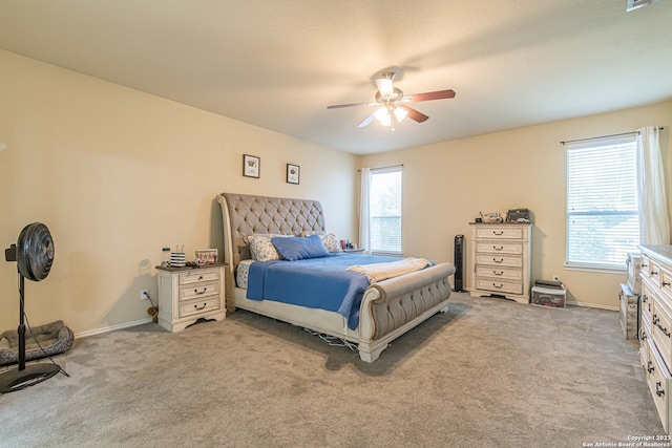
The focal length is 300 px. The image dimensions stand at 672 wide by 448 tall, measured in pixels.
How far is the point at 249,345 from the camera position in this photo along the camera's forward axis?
287cm

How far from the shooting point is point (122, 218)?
131 inches

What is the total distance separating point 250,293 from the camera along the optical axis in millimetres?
3646

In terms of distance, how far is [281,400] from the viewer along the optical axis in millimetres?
1973

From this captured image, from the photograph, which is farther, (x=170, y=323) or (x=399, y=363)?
(x=170, y=323)

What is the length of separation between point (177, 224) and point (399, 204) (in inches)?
160

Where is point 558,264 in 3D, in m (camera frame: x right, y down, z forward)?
(3.31, 0.61, 4.46)

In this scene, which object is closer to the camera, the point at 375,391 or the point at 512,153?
the point at 375,391

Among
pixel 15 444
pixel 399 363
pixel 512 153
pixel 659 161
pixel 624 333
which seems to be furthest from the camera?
pixel 512 153

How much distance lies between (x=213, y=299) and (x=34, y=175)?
2.09 meters

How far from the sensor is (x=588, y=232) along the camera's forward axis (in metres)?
4.26

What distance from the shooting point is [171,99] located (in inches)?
145

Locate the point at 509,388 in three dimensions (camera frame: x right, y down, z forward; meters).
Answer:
(1.23, 1.16, 2.11)

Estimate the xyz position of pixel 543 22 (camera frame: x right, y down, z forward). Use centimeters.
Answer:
(155, -150, 223)

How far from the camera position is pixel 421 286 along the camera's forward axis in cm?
312

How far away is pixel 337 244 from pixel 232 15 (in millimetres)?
3450

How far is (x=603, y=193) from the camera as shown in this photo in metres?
4.14

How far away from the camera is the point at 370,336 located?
8.13 ft

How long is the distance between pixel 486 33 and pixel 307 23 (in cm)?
140

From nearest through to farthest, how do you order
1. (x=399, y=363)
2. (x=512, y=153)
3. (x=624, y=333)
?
(x=399, y=363), (x=624, y=333), (x=512, y=153)

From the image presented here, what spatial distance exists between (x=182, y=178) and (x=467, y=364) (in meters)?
3.77

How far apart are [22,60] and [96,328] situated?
8.74ft
